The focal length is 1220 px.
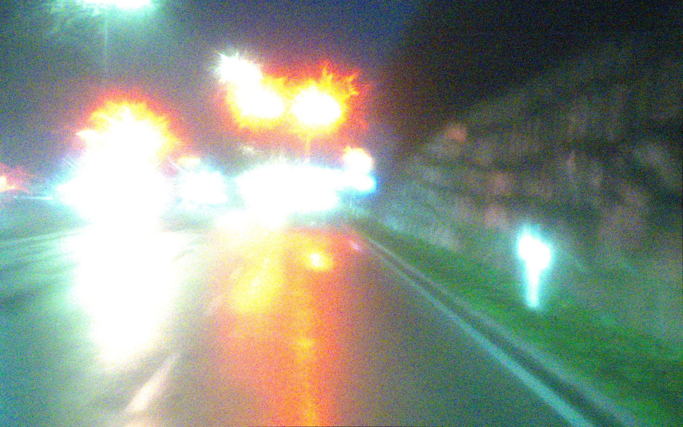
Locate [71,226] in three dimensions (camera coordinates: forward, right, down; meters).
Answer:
(29.12, -6.39, 0.40)

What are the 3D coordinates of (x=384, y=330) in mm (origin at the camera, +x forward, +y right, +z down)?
(13465, 493, 1328)

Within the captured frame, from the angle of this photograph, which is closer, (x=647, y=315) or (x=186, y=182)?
(x=647, y=315)

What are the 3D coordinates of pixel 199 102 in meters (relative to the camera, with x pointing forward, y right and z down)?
(78.03, -8.96, -6.77)

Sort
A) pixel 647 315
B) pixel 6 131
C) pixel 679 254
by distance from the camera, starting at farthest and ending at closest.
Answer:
1. pixel 6 131
2. pixel 647 315
3. pixel 679 254

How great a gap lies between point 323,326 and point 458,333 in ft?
5.06

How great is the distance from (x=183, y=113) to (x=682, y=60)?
2687 inches

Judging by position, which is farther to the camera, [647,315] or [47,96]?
[47,96]

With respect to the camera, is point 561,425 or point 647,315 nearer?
point 561,425

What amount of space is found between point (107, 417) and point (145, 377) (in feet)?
5.05

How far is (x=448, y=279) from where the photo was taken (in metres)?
20.2

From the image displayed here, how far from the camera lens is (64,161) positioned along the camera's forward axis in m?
29.2

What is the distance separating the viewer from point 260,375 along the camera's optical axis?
33.9 feet

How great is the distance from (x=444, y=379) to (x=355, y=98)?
5964 cm

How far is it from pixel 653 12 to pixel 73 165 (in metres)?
13.7

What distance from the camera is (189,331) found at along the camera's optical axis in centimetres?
1307

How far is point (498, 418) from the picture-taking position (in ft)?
27.9

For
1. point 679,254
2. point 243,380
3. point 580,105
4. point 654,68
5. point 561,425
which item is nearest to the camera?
point 561,425

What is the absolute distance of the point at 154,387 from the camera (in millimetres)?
9401

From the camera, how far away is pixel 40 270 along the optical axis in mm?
29080

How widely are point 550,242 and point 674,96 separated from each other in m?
3.17

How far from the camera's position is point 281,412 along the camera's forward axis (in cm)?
857

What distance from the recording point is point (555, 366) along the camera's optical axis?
417 inches
